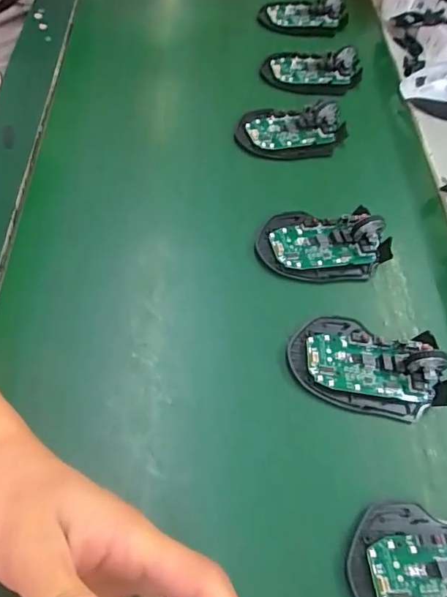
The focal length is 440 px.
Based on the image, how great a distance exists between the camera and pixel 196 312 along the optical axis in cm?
34.1

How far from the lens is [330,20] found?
616 mm

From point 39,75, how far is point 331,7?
38.7 cm

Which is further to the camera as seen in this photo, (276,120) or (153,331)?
(276,120)

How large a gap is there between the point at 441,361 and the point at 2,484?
29.5 cm

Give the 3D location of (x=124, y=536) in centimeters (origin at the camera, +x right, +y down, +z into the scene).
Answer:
(-4.1, 9.7, 16.8)

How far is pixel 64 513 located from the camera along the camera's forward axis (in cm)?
16.3

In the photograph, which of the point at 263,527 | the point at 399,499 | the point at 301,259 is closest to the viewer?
the point at 263,527

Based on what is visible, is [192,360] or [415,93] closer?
[192,360]

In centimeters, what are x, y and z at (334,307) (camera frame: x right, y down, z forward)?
(8.4, 1.0, 37.2)

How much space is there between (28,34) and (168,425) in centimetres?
49.3

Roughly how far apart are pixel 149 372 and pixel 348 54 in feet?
1.47

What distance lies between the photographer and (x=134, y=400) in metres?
0.29

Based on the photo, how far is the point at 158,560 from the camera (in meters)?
0.16

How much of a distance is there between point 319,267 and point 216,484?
7.83 inches

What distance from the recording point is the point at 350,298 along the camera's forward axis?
0.38 meters

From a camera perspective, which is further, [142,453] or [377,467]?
[377,467]

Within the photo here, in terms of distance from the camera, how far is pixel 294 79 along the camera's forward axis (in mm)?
536

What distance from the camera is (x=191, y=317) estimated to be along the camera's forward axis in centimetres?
33.9

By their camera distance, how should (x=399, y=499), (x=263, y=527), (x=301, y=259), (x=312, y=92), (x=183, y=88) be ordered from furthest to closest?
(x=183, y=88), (x=312, y=92), (x=301, y=259), (x=399, y=499), (x=263, y=527)

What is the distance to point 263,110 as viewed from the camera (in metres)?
0.49

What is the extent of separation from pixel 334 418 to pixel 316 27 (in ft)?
1.71

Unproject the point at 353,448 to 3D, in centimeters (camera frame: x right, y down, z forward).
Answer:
(8.5, 10.5, 31.4)
